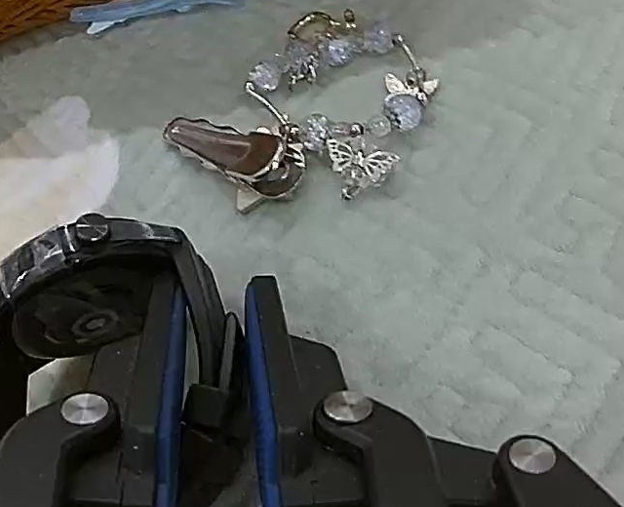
1. The black watch @ (81, 321) is less than 17 cm from camera, true?
Yes
2. Now determine: the blue clip @ (159, 3) or the silver hair clip @ (237, 149), which is farther from the camera? Answer in a sentence.
Between the silver hair clip @ (237, 149) and the blue clip @ (159, 3), the one that lies farther from the camera is the blue clip.
3. Given pixel (281, 112) and pixel (276, 437), return the one farther from the camera. Answer in a sentence.
Seen from the camera, of pixel (281, 112) and pixel (276, 437) the further one is pixel (281, 112).
4. Need depth of pixel (285, 97) from the camera. Answer in a sentence.
Pixel (285, 97) sits 17.4 cm from the camera.
5. How far away does pixel (175, 251) sit from the point where this was shot? Answer in a sentence.
From the viewpoint of this photo, pixel (175, 251) is 11.7 cm away.
6. I need to know if pixel (124, 134) is closer than 8 cm to the camera.
No
7. Distance to pixel (370, 275) exceeds distance to pixel (309, 449) by how much? Answer in a sentence.
The depth of pixel (370, 275) exceeds that of pixel (309, 449) by 5.9 cm.
